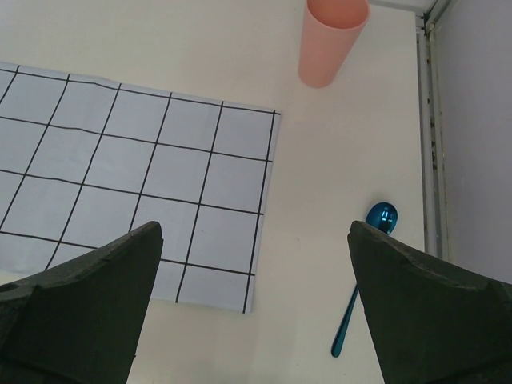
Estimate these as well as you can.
<question>Is the blue spoon at 382,215 inside 10 centimeters of the manipulator's finger tips? Answer yes or no.</question>
<answer>no</answer>
<question>Does the TCP fall short of the pink cup at 321,63 after 20 centimeters along its heading? Answer yes or no.</question>
<answer>yes</answer>
<question>Gripper needs to go left or right to reach the pink cup at 321,63? Tell me briefly.</question>
<answer>My answer: right.</answer>
